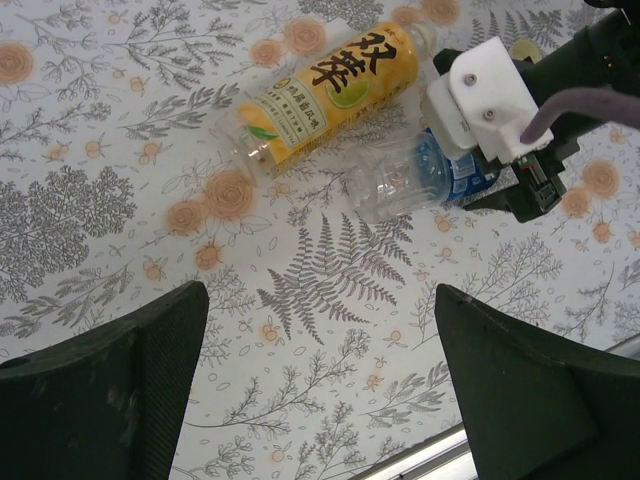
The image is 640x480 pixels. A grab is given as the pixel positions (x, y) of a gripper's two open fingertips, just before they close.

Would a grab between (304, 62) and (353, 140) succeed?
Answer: Yes

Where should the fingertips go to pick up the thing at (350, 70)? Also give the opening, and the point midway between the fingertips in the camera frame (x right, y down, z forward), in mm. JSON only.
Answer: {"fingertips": [[294, 70], [350, 142]], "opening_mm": 79, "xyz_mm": [5, -114, 330]}

